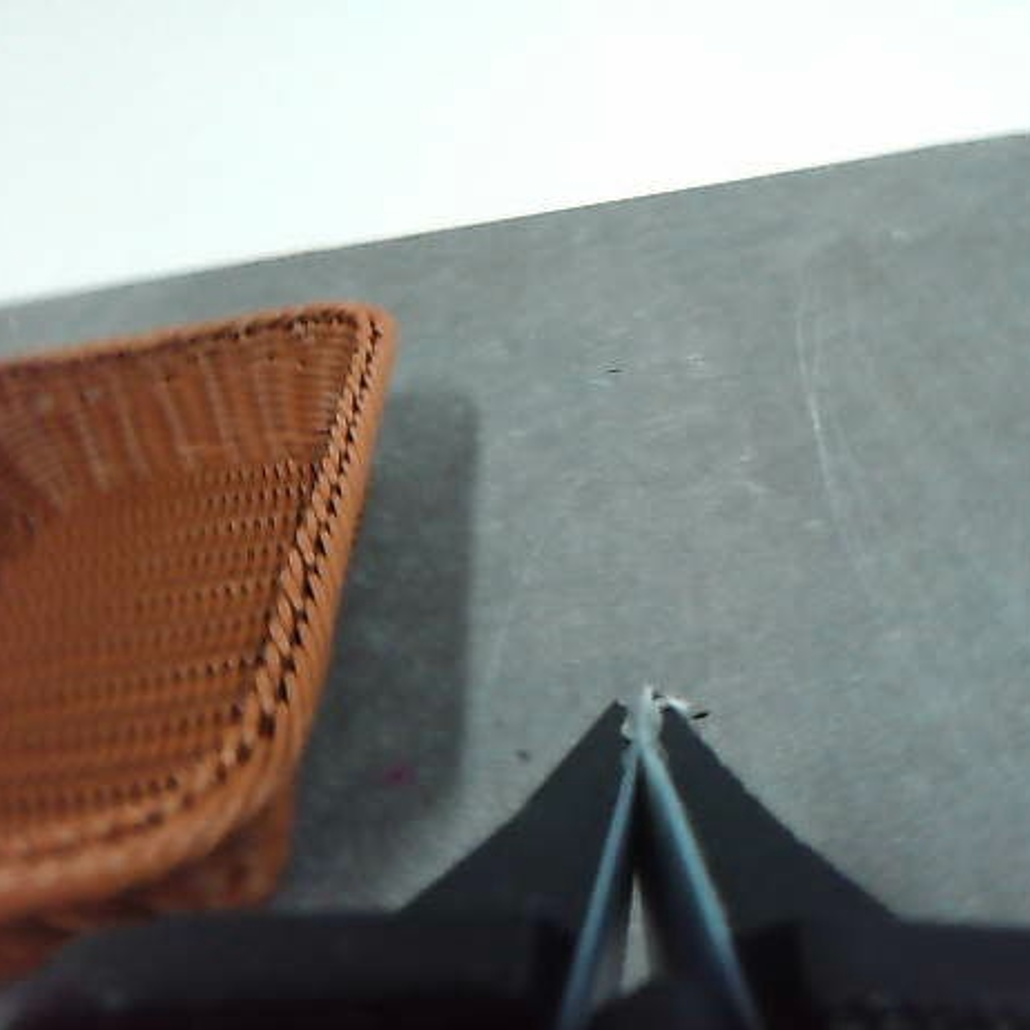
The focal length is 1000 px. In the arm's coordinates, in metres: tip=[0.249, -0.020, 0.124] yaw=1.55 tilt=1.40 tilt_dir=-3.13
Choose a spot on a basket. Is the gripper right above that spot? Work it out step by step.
Basket: pixel (121, 558)
Spot straight below the gripper: below the picture
Error right in the picture ≈ -0.213 m
Error up in the picture ≈ 0.219 m
Picture right, in the arm's axes = (cos(yaw), sin(yaw)) = (cos(1.55), sin(1.55)) = (0.021, 1.000)
Picture up, in the arm's axes = (-sin(yaw), cos(yaw)) = (-1.000, 0.021)
Move = error right × picture right + error up × picture up = -0.213 × (0.021, 1.000) + 0.219 × (-1.000, 0.021) = (-0.223, -0.208) m
Goal = tip + move = (0.249, -0.020) + (-0.223, -0.208) = (0.026, -0.228) m
Length of the move = √((-0.223)² + (-0.208)²) = 0.305 m
Lined up (within 0.02 m)? 0.305 ≥ 0.02, so no
